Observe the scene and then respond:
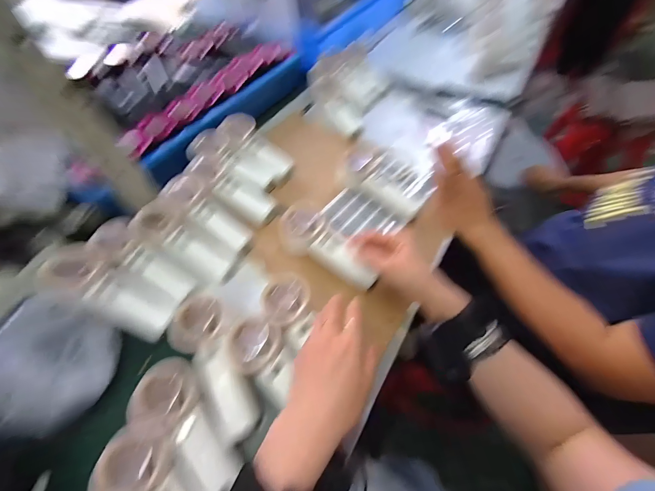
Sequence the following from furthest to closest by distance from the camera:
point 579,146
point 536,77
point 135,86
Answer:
point 536,77 → point 579,146 → point 135,86

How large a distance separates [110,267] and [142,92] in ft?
1.133

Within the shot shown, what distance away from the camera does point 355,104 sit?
630mm

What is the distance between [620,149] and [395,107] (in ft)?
3.637

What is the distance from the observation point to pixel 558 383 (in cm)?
30.7

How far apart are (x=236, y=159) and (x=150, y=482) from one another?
0.426m

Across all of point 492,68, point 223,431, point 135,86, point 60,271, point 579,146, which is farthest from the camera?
point 579,146

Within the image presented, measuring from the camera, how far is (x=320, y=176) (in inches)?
20.17

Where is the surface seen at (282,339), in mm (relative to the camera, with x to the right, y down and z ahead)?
(-52, 108, 318)

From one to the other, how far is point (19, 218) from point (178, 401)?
0.378 m

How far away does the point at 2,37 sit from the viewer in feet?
0.794

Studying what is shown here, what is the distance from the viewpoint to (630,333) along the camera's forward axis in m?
0.298

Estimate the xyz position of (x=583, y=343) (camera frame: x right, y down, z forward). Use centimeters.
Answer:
(30.3, 11.6, 32.8)

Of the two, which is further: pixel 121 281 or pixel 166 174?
pixel 166 174

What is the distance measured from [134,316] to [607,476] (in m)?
0.498

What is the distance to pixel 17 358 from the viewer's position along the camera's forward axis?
0.846 ft

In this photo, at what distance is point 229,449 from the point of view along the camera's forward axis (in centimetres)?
28.2

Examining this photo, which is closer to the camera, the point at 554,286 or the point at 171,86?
the point at 554,286

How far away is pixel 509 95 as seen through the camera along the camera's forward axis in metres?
0.682

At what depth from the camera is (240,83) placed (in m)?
0.563

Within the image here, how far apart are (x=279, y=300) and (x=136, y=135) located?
384mm

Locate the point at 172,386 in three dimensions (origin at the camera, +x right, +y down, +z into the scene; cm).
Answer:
(-16.1, 14.6, 28.7)

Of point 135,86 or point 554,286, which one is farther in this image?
point 135,86
